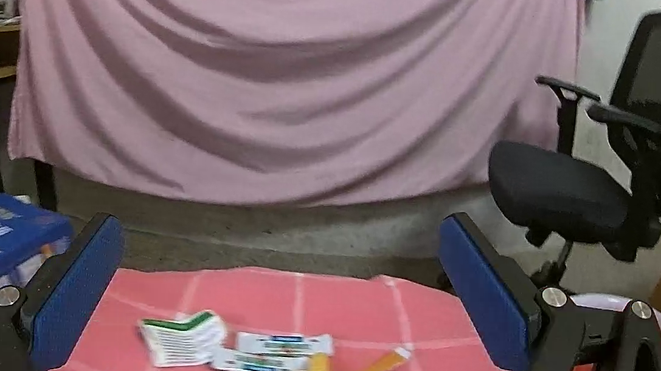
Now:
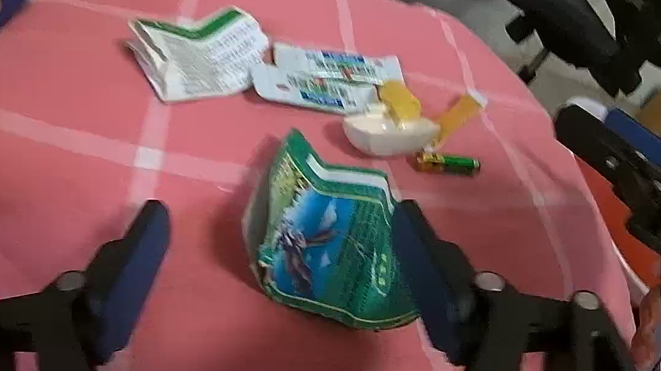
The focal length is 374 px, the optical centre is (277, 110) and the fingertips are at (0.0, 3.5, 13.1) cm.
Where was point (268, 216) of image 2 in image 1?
out of view
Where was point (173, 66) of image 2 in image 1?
[162, 348]
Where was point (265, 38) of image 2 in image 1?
[225, 332]
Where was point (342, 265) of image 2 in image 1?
out of view
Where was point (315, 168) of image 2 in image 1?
out of view
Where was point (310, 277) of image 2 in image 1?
out of view
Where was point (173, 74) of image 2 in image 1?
[162, 353]
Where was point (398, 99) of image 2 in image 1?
[318, 366]
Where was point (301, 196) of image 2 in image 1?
out of view
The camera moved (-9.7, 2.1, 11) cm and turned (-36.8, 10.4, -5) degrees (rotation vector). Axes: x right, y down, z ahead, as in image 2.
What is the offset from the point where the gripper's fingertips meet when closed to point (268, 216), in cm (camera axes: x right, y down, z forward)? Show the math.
Match in image 1: out of view, so can't triangulate
Estimated depth ≈ 12.4 cm
Right of the camera = (x - centre x) · depth / focal length = (268 - 277) · 12.4 / 374 = -0.3 cm
Down from the camera = (y - centre y) · depth / focal length = (216 - 110) · 12.4 / 374 = 3.5 cm
From the fingertips = (right, down, depth) - fingertips = (-0.3, 3.5, 12.4) - (0.0, 3.5, 13.1) = (-0.3, 0.0, -0.7) cm
If I closed now, would that point be between the fingertips? yes
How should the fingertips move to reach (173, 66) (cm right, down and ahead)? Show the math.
Match in image 1: (162, 348)
Lens distortion: too large to triangulate
Estimated depth ≈ 16.1 cm
Right of the camera ≈ -4.7 cm
Down from the camera ≈ -2.0 cm
From the fingertips = (right, down, depth) - fingertips = (-4.7, -2.0, 16.1) - (0.0, 3.5, 13.1) = (-4.7, -5.5, 3.0) cm
If I closed now, would that point be between the fingertips? no
